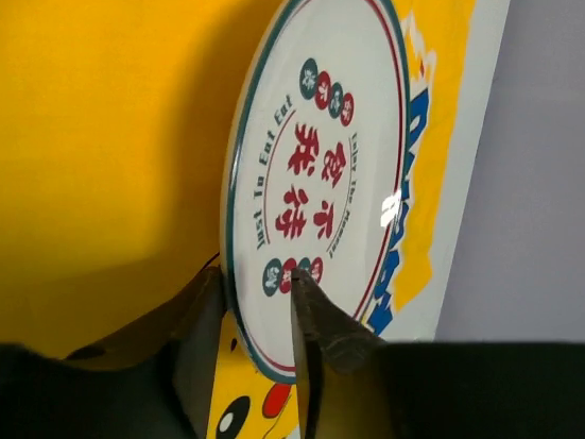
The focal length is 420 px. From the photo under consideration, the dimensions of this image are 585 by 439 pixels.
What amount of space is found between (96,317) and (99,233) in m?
0.030

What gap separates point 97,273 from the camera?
134 millimetres

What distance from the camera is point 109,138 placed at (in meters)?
0.126

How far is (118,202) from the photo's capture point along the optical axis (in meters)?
0.134

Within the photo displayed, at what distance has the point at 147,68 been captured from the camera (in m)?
0.131

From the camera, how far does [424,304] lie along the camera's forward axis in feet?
1.839

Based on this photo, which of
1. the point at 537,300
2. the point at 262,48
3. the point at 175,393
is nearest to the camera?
the point at 175,393

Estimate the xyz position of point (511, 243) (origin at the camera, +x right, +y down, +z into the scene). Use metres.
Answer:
(0.328, 0.037, 0.640)

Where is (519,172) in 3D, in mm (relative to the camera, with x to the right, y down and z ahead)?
(324, -66, 610)

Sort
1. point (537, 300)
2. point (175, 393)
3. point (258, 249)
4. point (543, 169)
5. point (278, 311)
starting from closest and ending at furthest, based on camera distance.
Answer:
1. point (175, 393)
2. point (258, 249)
3. point (278, 311)
4. point (543, 169)
5. point (537, 300)

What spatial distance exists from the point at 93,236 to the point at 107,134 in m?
0.033

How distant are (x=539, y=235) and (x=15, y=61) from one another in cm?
67.4

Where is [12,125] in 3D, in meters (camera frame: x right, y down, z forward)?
(-0.072, -0.024, 0.103)

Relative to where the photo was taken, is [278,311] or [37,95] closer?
[37,95]

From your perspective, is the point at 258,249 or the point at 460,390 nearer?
the point at 460,390

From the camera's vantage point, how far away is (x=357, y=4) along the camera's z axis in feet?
0.650

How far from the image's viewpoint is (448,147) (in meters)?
0.451

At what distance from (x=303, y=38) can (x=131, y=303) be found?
12.6 centimetres

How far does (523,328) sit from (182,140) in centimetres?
68.2

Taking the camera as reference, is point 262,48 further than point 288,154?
No

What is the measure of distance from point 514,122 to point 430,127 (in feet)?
0.935

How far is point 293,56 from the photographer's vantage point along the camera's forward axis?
0.174 metres

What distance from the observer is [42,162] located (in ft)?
0.366
